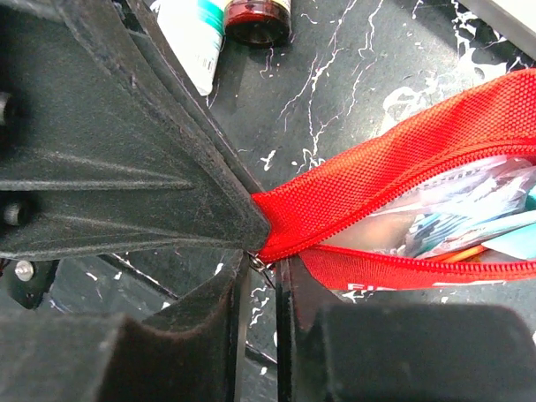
- Check: the white bottle at [191, 24] lies to the left of the end effector?
- Yes.
- State whether the red pouch at [513, 115] appears left or right of the gripper.
- Right.
- Gripper pointing at the amber bottle at [253, 22] with under 0.83 inches of offset from its axis?
- No.
- How far should I advance the hand so its fingertips are level with the white bottle at [191, 24]? (in inches)
- 6.1 inches.
- How far away along the pointing direction is the red pouch at [513, 115] from the gripper fingertips? (in inches)
- 0.8 inches.
